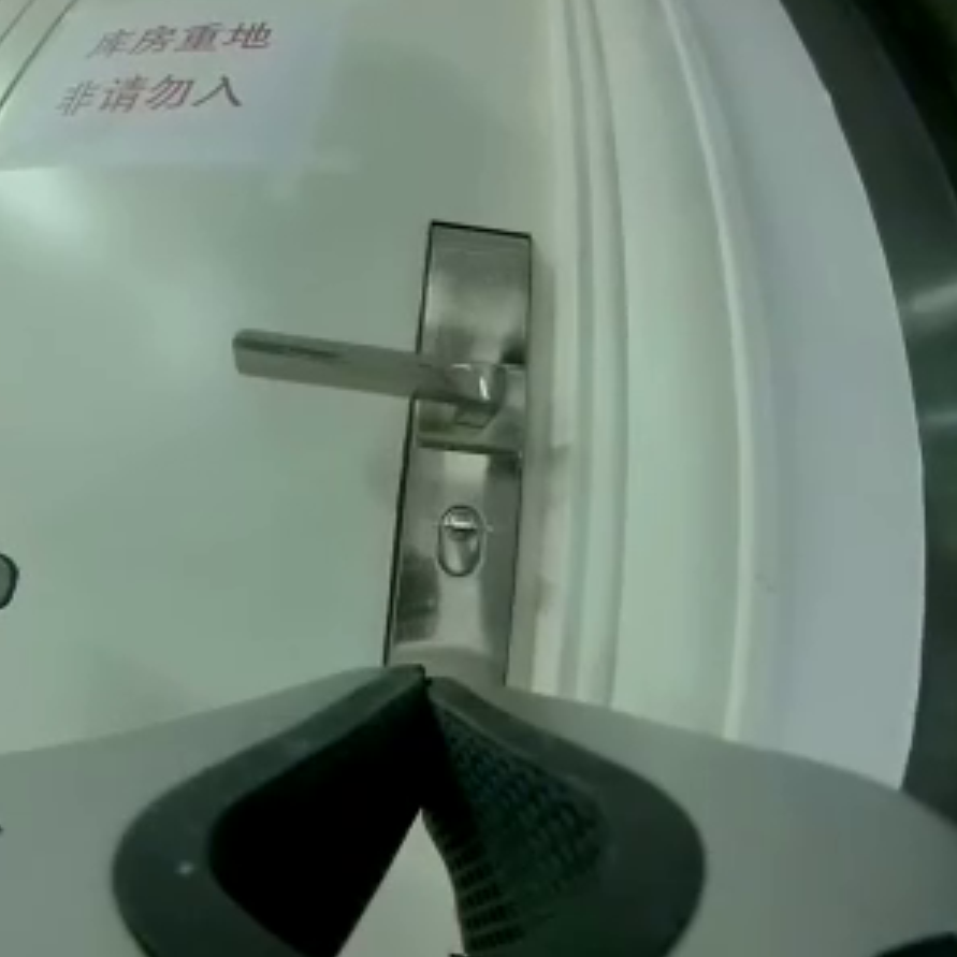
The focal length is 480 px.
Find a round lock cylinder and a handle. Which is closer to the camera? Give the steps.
Round lock cylinder: at (465, 542), depth ~ 25.8 cm
Handle: at (352, 368), depth ~ 21.9 cm
Compare the depths: 21.9 < 25.8
Closer to the camera: handle
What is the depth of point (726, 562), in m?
0.221
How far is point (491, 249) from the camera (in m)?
0.303
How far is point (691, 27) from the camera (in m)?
0.319
